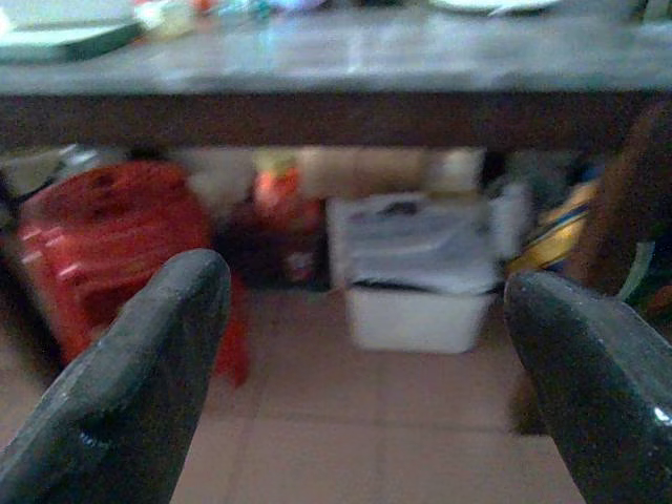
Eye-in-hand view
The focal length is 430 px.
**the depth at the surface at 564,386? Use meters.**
Roughly 0.077m from the viewpoint.

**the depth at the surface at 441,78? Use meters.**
Roughly 0.418m from the viewpoint.

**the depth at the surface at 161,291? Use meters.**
Roughly 0.076m from the viewpoint.

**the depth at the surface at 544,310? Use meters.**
Roughly 0.085m from the viewpoint.

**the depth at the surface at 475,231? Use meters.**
Roughly 0.982m from the viewpoint.

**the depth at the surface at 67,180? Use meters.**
Roughly 0.862m from the viewpoint.

